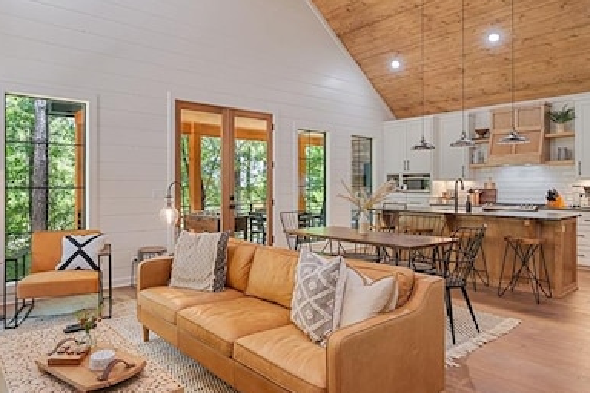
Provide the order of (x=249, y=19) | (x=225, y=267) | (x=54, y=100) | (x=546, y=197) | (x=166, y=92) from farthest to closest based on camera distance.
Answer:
(x=546, y=197), (x=249, y=19), (x=166, y=92), (x=54, y=100), (x=225, y=267)

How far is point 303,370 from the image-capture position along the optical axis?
2.04m

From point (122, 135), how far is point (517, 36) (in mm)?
5619

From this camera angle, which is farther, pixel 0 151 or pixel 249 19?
pixel 249 19

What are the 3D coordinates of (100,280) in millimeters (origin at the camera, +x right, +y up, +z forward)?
(-1791, -764, 3779)

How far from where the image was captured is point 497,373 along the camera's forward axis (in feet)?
10.5

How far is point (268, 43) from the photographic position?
21.7ft

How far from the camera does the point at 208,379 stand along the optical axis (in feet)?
9.26

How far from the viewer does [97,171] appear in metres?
4.76

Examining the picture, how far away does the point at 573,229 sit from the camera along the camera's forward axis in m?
5.67

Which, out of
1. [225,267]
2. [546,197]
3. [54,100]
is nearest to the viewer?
[225,267]

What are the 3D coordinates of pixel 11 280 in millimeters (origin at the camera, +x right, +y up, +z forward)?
(-2997, -883, 4229)

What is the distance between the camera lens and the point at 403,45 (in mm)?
7347

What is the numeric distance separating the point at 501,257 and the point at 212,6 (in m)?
5.00

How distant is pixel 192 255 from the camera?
346 centimetres

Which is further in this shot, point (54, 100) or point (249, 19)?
point (249, 19)

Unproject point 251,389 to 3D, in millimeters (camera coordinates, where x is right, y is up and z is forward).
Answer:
(-243, -997, 2275)

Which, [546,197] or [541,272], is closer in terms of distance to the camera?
[541,272]

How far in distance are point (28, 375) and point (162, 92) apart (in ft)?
13.5

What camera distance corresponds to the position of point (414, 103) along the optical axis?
8702 mm

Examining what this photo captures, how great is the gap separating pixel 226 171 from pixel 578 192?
5.51 m

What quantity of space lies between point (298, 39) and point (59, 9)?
3825 millimetres

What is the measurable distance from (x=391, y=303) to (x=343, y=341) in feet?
1.65
